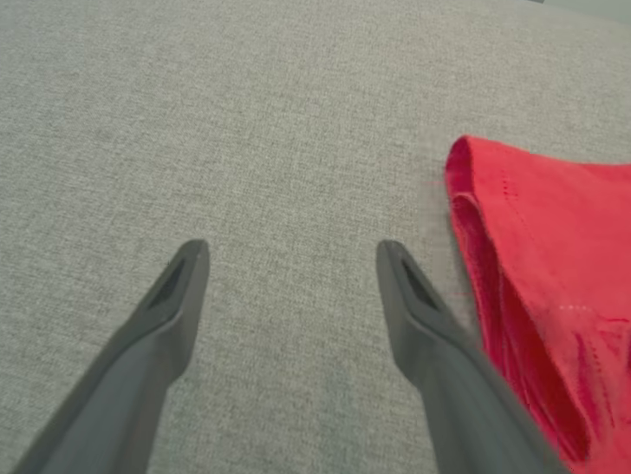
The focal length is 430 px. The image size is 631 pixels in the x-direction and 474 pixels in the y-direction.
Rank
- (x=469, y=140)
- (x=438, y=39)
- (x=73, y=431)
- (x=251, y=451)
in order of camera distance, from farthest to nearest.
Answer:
(x=438, y=39) → (x=469, y=140) → (x=251, y=451) → (x=73, y=431)

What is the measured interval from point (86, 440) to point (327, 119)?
6.90 inches

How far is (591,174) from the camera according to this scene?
19.0 centimetres

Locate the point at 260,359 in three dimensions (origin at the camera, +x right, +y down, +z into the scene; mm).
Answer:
(-18, 40, 137)

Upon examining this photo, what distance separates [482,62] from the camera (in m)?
0.263

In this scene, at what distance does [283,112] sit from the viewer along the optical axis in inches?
8.04

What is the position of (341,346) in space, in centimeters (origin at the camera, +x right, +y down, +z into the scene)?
(0.9, 3.6, 14.3)

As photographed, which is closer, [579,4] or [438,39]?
[438,39]

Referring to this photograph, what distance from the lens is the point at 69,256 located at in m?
0.145

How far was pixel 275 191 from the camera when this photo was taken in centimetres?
17.5

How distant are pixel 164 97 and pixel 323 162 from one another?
0.284 feet

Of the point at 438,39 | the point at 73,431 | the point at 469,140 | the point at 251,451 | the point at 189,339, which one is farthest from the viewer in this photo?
the point at 438,39

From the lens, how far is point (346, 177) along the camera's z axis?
18.4 centimetres

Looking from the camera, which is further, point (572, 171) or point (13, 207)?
point (572, 171)

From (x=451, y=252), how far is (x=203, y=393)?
0.346 ft

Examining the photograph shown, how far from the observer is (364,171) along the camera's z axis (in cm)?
18.8

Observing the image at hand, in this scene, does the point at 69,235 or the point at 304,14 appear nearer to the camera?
the point at 69,235

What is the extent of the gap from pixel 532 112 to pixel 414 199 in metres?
0.104

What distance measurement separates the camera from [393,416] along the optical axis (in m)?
0.134

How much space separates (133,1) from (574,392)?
0.309 m

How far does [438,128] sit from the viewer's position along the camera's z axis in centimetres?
21.3

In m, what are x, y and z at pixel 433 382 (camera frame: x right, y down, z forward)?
(0.021, 0.025, 0.076)

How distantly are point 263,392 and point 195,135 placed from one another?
11.6cm
